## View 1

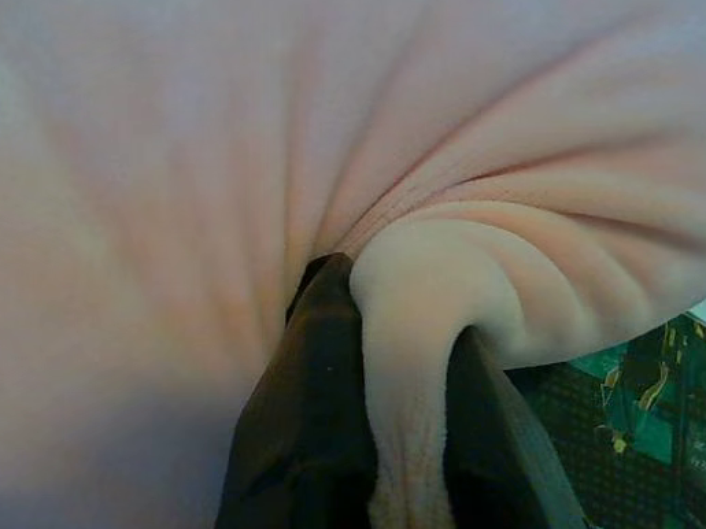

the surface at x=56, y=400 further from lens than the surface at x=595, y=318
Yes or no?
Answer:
no
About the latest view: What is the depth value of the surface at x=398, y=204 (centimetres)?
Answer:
9.0
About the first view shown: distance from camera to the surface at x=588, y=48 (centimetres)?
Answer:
9.5
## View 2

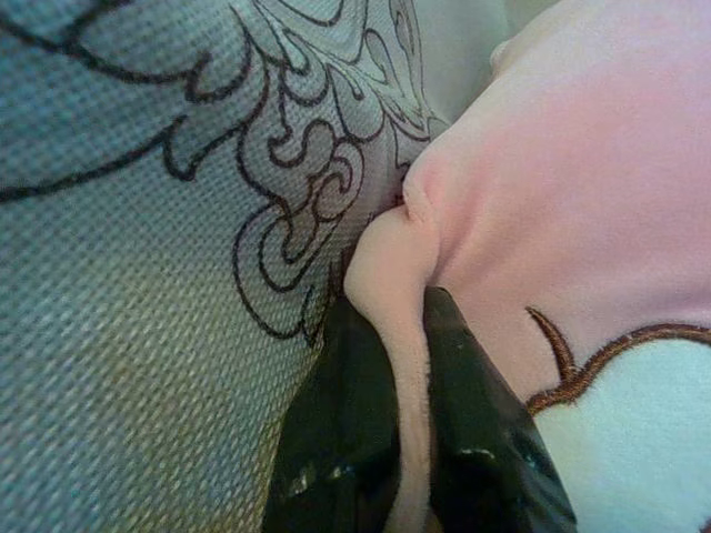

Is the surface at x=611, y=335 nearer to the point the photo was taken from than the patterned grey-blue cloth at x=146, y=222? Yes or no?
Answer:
no
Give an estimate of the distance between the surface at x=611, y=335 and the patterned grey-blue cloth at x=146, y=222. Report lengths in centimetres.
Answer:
8.4
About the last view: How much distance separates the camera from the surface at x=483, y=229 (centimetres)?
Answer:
9.5
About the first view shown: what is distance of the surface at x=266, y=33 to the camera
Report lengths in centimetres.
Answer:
8.3
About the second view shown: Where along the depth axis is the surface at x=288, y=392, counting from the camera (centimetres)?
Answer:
7.9
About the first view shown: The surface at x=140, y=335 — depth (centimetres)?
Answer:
7.7
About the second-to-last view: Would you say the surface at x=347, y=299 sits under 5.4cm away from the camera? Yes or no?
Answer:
no
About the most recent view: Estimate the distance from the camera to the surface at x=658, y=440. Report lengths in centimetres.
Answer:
7.6
